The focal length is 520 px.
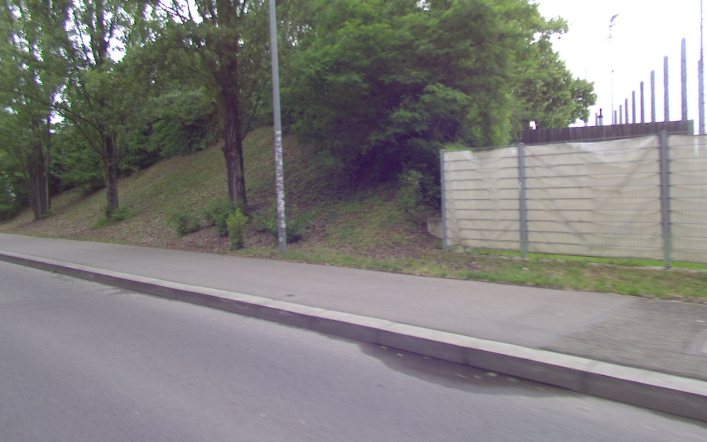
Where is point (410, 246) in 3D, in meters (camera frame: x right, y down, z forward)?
(1.33, 0.57, 11.84)

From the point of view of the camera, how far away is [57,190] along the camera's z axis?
3746cm

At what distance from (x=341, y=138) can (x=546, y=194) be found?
728 centimetres

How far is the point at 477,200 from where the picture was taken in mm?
10414

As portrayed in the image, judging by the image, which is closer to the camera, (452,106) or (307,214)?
(452,106)

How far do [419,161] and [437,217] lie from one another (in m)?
2.23

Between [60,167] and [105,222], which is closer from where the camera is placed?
[105,222]

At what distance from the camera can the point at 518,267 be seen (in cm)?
848

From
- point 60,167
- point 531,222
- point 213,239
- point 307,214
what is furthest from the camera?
point 60,167

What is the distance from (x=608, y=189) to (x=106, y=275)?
30.3ft

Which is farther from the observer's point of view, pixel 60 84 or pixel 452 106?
pixel 60 84

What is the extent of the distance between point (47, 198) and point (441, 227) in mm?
26615

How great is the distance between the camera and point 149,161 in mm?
31267

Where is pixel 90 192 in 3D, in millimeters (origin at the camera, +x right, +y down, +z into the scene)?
(-15746, -1683, 32232)

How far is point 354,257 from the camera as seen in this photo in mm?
10627

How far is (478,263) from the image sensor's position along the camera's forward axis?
954cm

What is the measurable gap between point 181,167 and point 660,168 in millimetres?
24122

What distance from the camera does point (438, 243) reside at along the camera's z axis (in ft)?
38.5

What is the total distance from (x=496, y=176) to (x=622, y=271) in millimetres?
3160

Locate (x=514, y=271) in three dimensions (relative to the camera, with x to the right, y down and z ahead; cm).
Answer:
(264, 80, 830)

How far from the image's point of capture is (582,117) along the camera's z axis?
29.7 meters

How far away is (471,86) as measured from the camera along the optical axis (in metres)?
13.8

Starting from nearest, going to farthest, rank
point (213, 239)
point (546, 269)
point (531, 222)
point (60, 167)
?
1. point (546, 269)
2. point (531, 222)
3. point (213, 239)
4. point (60, 167)
